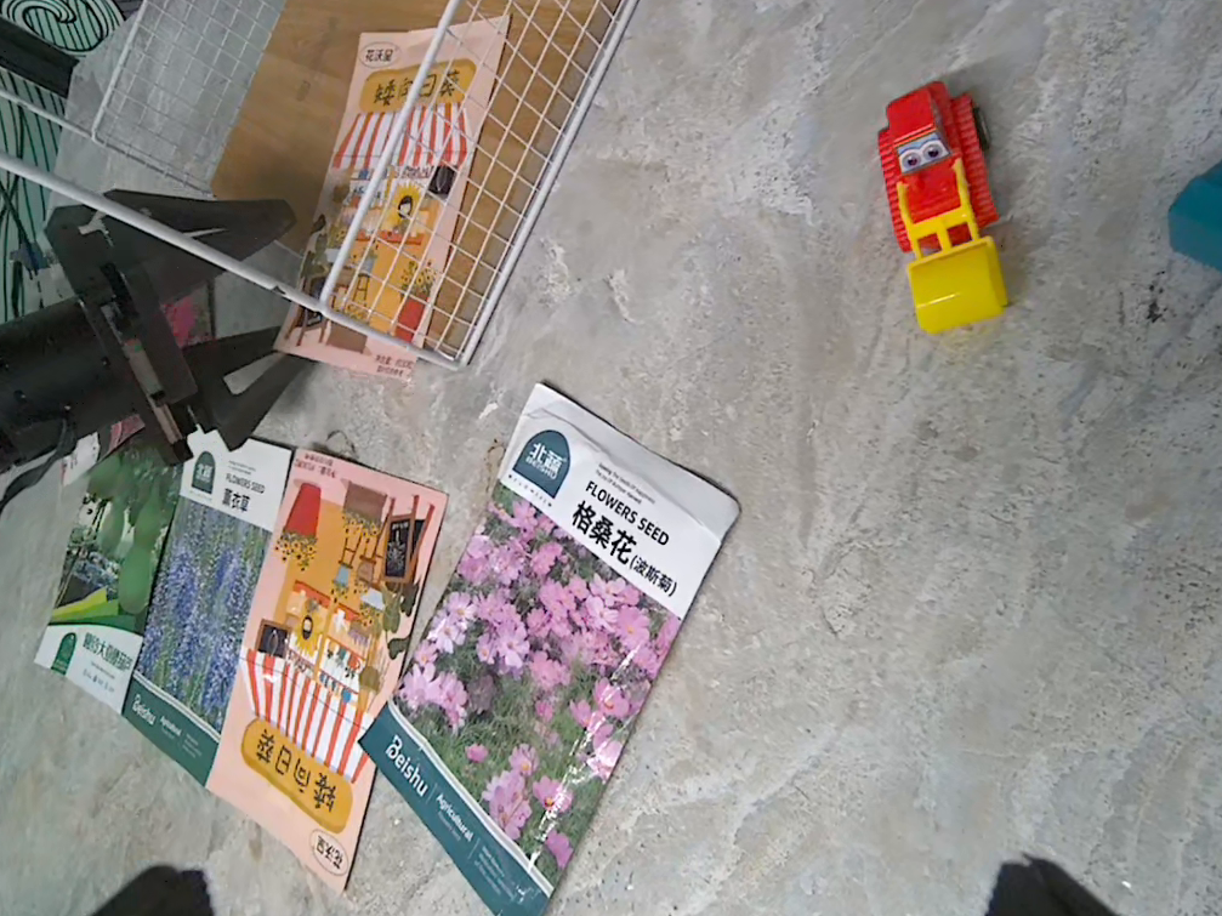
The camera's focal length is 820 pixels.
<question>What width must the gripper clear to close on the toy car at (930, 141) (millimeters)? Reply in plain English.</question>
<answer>Width-wise, the toy car at (930, 141) comes in at 29 mm.</answer>
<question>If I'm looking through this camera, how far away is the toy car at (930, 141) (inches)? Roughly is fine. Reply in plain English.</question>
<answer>The toy car at (930, 141) sits 10 in from the camera.</answer>
